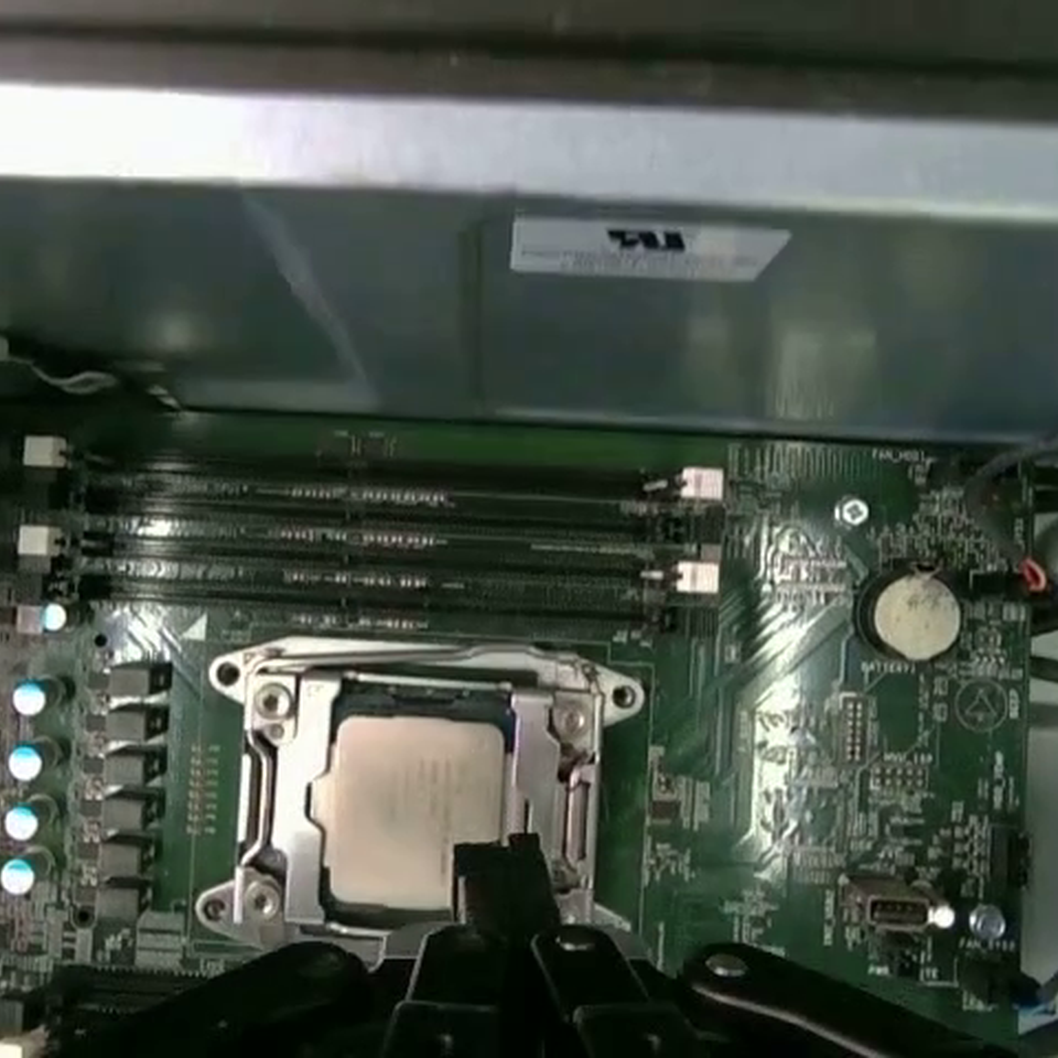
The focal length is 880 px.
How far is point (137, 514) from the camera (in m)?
0.21
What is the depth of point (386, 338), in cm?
14.6
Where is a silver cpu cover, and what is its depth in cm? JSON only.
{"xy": [393, 754], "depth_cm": 19.9}
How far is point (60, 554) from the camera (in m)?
0.20
